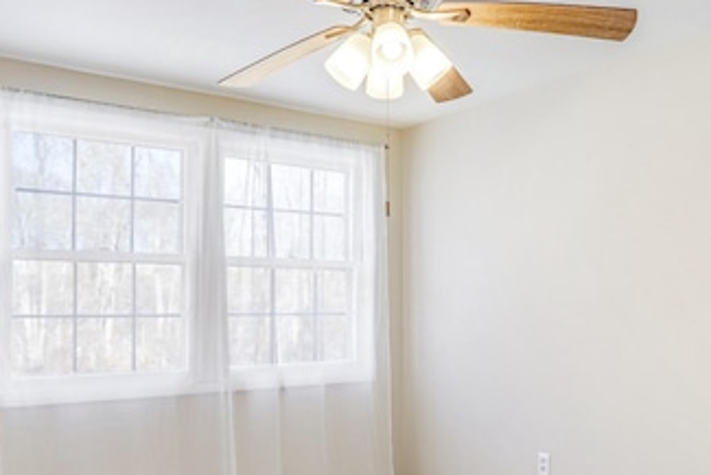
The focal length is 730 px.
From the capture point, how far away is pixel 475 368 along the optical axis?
4.03m

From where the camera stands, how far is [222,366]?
3828mm

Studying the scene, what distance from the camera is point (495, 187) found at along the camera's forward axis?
398cm

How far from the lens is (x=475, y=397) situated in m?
4.01

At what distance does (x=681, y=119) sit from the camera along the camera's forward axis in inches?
121

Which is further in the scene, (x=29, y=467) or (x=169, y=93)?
(x=169, y=93)

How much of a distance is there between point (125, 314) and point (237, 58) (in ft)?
4.44

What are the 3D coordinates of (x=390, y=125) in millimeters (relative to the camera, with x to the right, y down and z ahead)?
(228, -687, 4691)

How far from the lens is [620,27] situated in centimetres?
206

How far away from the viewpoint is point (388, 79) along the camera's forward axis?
2137 millimetres

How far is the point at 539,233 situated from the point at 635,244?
1.90 feet

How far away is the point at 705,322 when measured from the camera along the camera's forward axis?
9.51 feet

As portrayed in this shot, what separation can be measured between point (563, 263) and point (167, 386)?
2.09 m

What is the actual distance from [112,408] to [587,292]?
237 centimetres

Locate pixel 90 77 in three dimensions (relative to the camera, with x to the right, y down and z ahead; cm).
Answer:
(-128, -76, 373)

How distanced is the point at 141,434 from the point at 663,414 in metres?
2.49

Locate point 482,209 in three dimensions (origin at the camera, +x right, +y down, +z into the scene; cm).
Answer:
(71, -15, 406)

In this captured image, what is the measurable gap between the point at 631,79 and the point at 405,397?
7.54ft

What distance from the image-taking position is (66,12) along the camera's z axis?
2.96 metres
